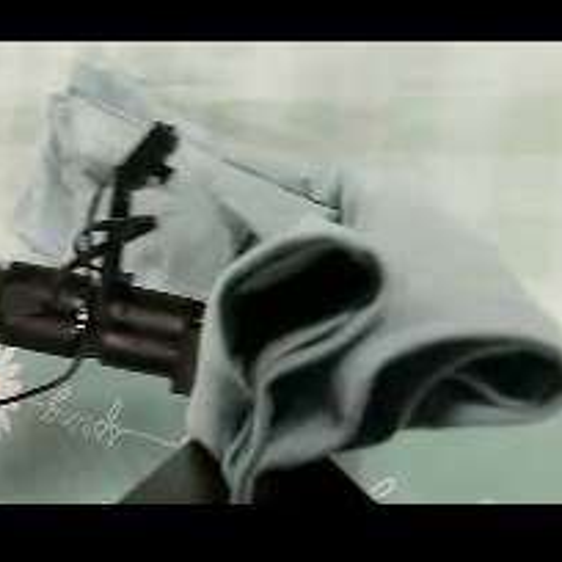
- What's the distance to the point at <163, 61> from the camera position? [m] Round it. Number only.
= 0.55
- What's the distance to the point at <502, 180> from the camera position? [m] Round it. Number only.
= 0.42
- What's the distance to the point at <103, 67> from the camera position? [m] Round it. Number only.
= 0.58
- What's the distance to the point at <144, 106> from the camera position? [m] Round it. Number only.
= 0.55
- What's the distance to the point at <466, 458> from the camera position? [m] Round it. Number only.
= 0.41
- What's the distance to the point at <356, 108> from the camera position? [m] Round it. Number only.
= 0.47
